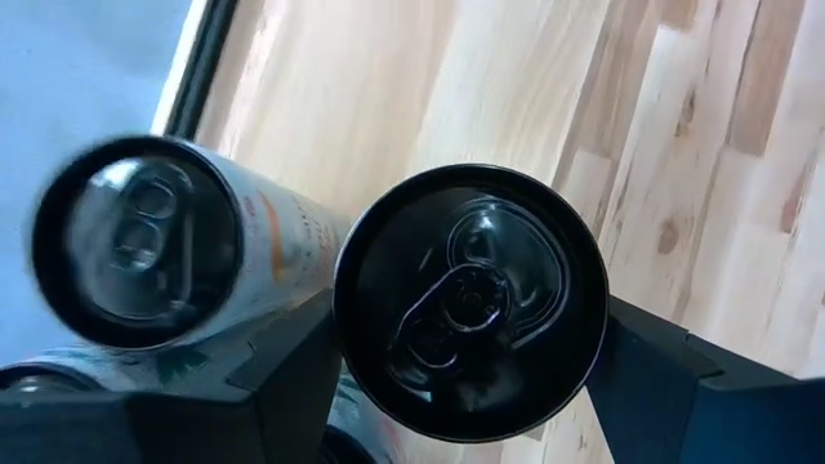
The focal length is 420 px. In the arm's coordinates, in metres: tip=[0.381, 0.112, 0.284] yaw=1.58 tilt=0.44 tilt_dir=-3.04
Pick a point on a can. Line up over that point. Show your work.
Can: at (471, 300)
Spot straight below the gripper: (453, 308)
Error right in the picture ~ 0.003 m
Error up in the picture ~ 0.003 m
Picture right, in the arm's axes = (cos(yaw), sin(yaw)) = (cos(1.58), sin(1.58)) = (-0.009, 1.000)
Picture up, in the arm's axes = (-sin(yaw), cos(yaw)) = (-1.000, -0.009)
Move = error right * picture right + error up * picture up = 0.003 * (-0.009, 1.000) + 0.003 * (-1.000, -0.009) = (-0.003, 0.003) m
Goal = tip + move = (0.381, 0.112) + (-0.003, 0.003) = (0.378, 0.115) m
Distance to move = sqrt((-0.003)**2 + 0.003**2) = 0.004 m
Lined up already (within 0.02 m)? 0.004 < 0.02, so yes
